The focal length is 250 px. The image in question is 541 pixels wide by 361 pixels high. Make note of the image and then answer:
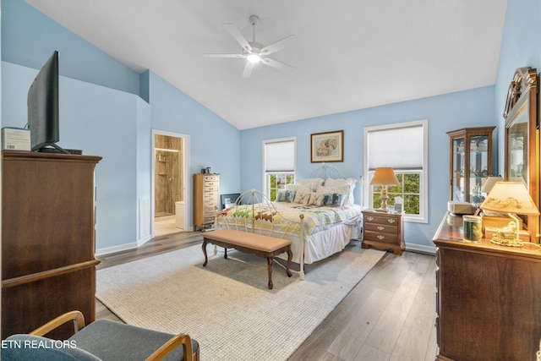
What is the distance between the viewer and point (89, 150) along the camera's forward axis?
4.01 meters

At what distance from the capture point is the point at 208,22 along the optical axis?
11.8 feet

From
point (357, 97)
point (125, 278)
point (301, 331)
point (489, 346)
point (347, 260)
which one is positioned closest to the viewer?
point (489, 346)

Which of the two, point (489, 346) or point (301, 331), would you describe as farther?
point (301, 331)

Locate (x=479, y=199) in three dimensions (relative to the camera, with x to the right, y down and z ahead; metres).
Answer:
(2.79, 0.25, 3.27)

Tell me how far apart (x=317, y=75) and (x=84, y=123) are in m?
3.92

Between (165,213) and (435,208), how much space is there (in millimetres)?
7379

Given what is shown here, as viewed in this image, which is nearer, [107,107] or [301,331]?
[301,331]

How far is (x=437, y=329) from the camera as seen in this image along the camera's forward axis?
1.85 m

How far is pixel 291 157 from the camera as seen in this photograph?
6246 millimetres

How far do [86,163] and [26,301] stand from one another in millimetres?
741

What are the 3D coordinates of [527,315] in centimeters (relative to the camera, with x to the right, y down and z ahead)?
(149, 78, 142)

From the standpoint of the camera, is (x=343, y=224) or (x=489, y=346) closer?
(x=489, y=346)

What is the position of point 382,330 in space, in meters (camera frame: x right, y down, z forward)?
(0.98, 1.31, 2.16)

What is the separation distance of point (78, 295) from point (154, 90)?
4826 millimetres

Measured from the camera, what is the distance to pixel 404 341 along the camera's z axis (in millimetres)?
2023

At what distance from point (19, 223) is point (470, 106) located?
17.7ft

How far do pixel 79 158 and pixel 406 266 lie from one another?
403 cm

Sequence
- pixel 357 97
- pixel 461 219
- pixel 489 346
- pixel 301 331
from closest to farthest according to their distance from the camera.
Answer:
1. pixel 489 346
2. pixel 301 331
3. pixel 461 219
4. pixel 357 97

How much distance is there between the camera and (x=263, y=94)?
16.9 feet

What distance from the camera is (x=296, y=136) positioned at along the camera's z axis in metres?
6.05

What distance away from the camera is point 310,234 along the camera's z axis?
334 centimetres

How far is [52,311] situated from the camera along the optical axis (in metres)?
1.30
